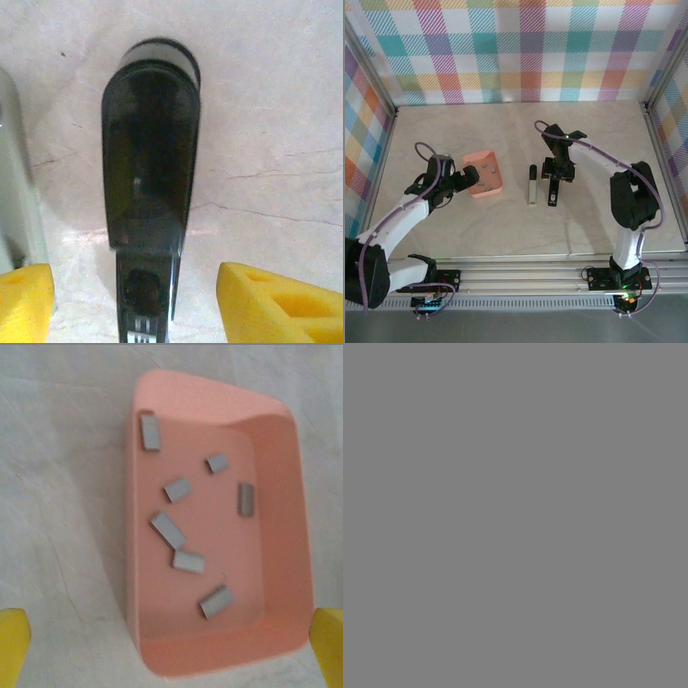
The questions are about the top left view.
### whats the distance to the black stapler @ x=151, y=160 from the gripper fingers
around 3.9 centimetres

